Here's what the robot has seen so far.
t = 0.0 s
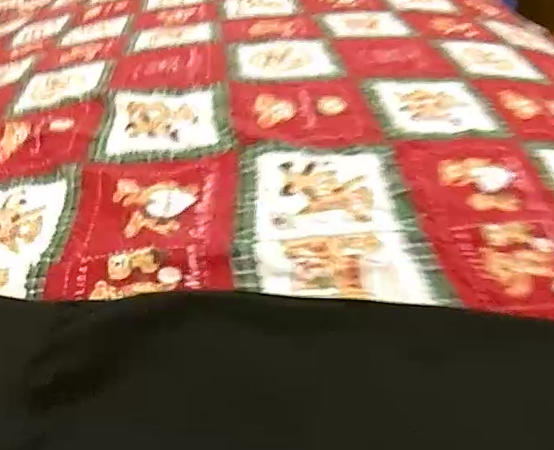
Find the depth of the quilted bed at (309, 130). It's 12.6in away.
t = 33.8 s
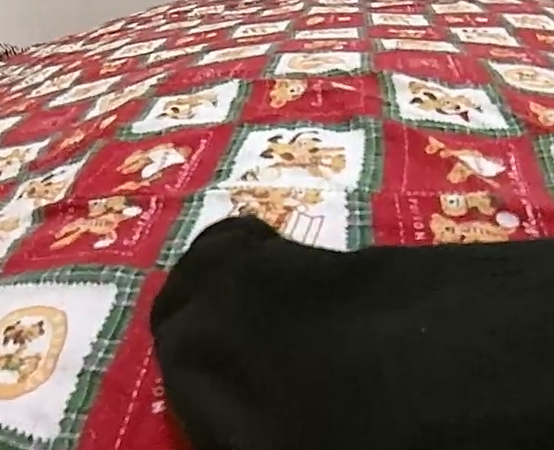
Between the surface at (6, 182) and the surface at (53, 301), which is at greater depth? The surface at (6, 182), by depth.
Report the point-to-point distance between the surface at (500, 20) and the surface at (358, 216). Estimated: 22.7in.
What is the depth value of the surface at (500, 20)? 24.4in, roughly.
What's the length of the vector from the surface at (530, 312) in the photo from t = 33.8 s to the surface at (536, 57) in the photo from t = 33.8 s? Roughly 17.9in in a straight line.
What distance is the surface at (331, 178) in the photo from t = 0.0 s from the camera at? The camera is 11.0in from the surface at (331, 178) in the photo from t = 0.0 s.
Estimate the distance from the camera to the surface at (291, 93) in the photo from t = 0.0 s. It's about 14.2in away.
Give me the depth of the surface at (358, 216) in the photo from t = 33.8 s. 8.9in or so.
